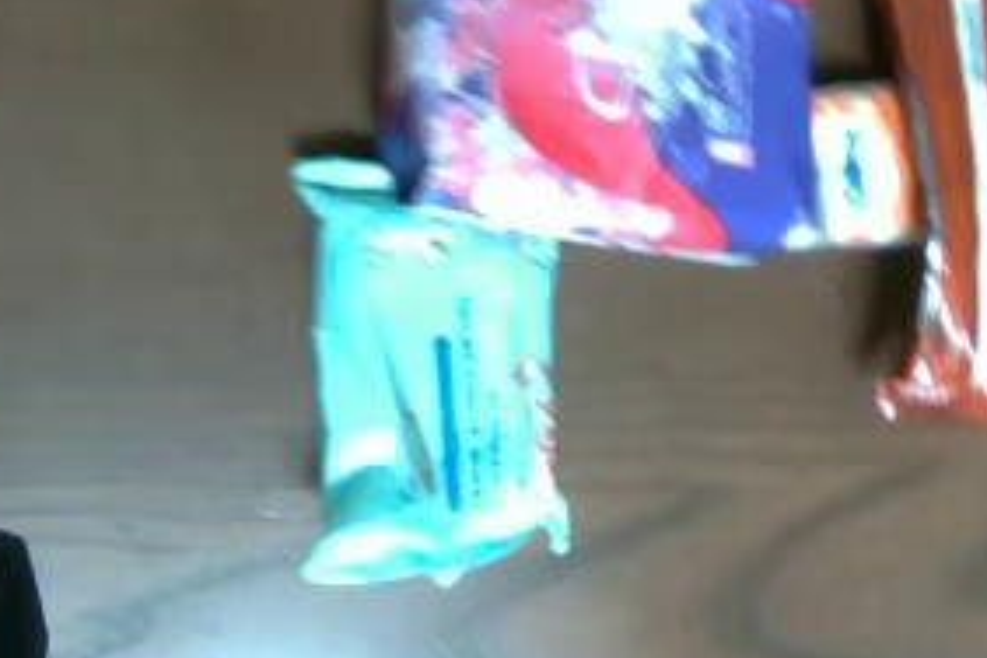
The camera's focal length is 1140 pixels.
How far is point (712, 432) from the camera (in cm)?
38.4
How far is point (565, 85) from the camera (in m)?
0.302
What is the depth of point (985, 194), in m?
0.364
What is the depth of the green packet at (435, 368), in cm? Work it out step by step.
Physical span ≈ 6.7 cm
Opposite edges: (321, 372), (549, 366)
Span in pixels = √((549 - 321)² + (372 - 366)²) = 228 px
Depth = focal length · physical span / span in pixels = 1140 · 6.7 / 228 = 33.5 cm
